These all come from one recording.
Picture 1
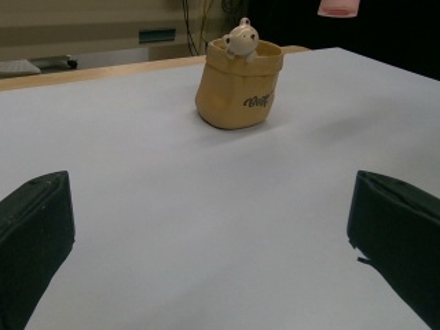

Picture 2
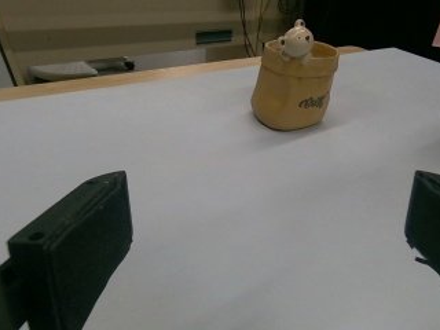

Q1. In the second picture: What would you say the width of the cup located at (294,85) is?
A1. 77mm

